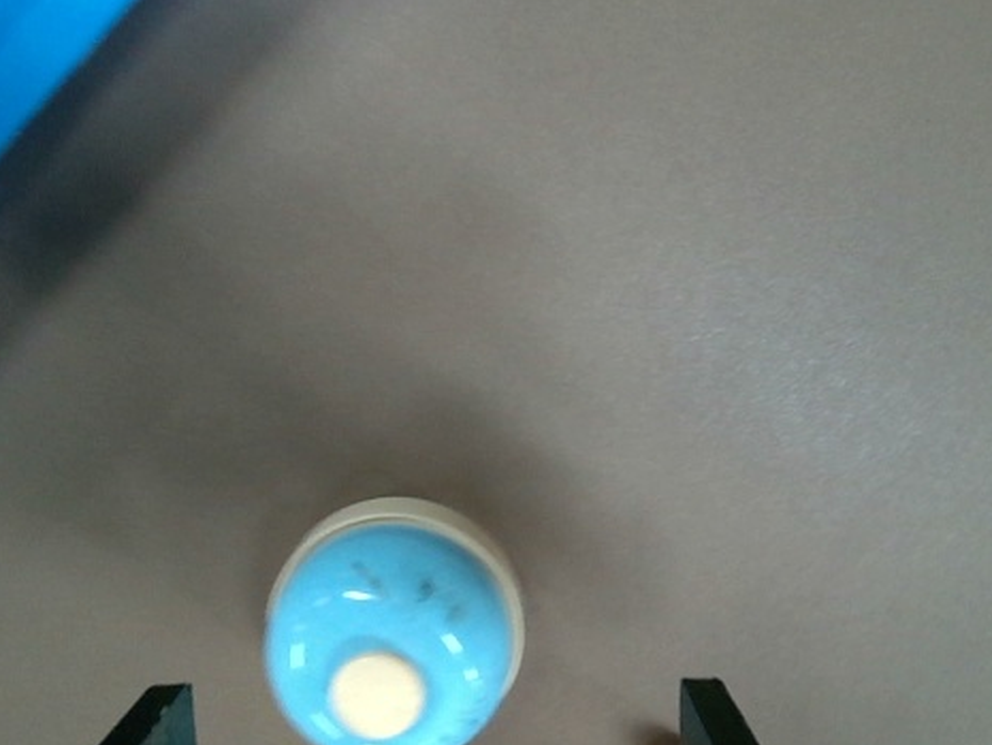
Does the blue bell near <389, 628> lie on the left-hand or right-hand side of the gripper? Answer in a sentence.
Horizontally, the blue bell near <389, 628> is offset from the gripper to the left.
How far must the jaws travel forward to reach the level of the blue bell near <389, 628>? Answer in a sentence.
Counting only the direction the gripper points, the blue bell near <389, 628> is ahead of the jaw tips by 1.8 centimeters.
